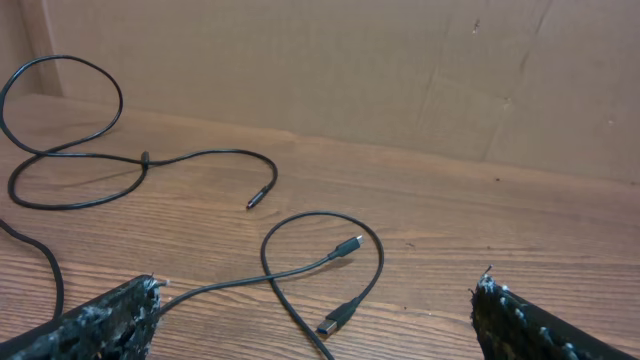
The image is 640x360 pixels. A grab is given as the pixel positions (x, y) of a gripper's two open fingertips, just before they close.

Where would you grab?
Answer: [[331, 246], [349, 266]]

